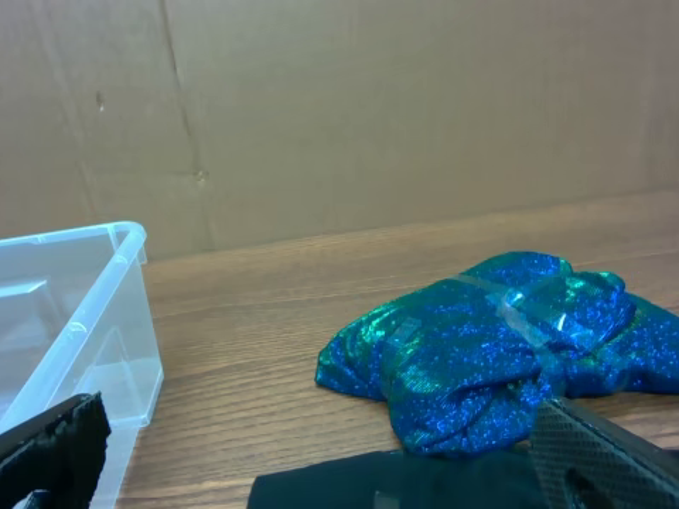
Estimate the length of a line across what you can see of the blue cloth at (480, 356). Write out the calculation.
Real size ≈ 24.2 cm
Opposite edges: (343, 392), (661, 309)
Size in pixels = √((661 - 343)² + (392 - 309)²) = 329 px
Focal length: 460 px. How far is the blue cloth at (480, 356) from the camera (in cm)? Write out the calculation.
Depth = focal length × real size / size in pixels = 460 × 24.2 / 329 = 33.8 cm
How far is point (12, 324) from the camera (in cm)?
38.3
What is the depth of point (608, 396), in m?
0.33
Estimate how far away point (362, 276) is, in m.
0.53
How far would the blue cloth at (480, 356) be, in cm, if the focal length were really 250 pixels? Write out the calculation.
Depth = focal length × real size / size in pixels = 250 × 24.2 / 329 = 18.4 cm
